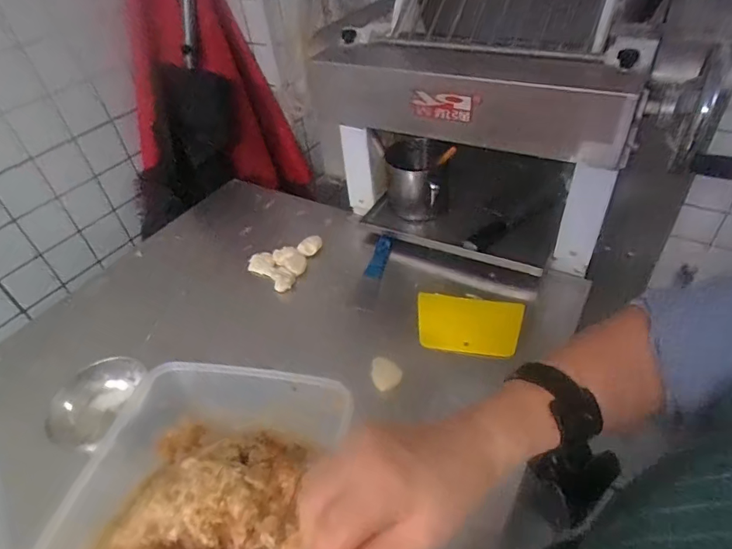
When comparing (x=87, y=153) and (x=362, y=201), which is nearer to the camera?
(x=362, y=201)

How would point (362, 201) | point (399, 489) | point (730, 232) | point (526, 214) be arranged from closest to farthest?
1. point (399, 489)
2. point (526, 214)
3. point (362, 201)
4. point (730, 232)

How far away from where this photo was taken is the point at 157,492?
18.02 inches

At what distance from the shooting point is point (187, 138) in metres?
1.143

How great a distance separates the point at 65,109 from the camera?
1.042 meters

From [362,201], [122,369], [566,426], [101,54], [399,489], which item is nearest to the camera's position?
[399,489]

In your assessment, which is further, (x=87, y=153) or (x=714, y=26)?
(x=87, y=153)

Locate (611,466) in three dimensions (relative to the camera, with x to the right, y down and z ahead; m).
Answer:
(0.180, 0.140, 0.334)

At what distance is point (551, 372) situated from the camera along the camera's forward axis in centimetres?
32.4

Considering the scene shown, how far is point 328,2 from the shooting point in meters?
1.139

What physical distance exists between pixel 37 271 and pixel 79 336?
0.455 meters

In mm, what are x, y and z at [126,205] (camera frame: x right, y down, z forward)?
(-632, -183, 1230)

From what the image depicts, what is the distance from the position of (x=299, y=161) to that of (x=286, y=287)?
625mm

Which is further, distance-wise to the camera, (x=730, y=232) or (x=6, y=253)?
(x=730, y=232)

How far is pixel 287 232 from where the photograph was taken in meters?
0.937

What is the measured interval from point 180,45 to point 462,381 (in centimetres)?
97.5

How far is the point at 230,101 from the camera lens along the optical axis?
1.115 m

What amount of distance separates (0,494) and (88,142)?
32.82 inches

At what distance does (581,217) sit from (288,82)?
2.725 ft

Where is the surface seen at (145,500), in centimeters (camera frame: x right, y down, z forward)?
(-21.5, 22.1, 45.5)

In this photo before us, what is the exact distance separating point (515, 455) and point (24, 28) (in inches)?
46.90

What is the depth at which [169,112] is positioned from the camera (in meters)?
1.126

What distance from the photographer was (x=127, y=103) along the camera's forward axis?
112.8 centimetres
